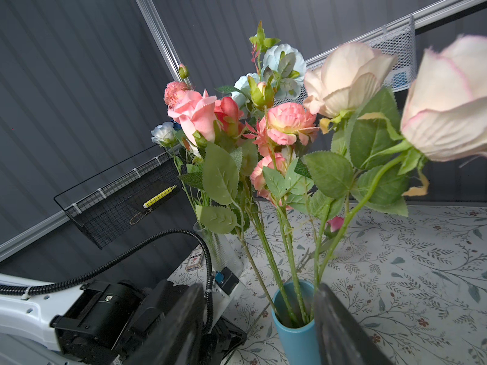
**Tap the green leaf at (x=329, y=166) on its side nearest the bright pink rose at (x=191, y=113). Does it scoot right or left as the camera sees it?**
right

**If the robot pushed the bright pink rose at (x=191, y=113) sideways toward the green leaf, would it push to the right or left, as seen by the camera?**
right

**Suppose the gripper grabbed at its current spot and missed the blue vase; from the camera's view, was the miss to the right or left of the blue vase?**
left

**If a radar at the camera scanned the scene, which of the green leaf or the blue vase would give the longer echo delay?**
the blue vase

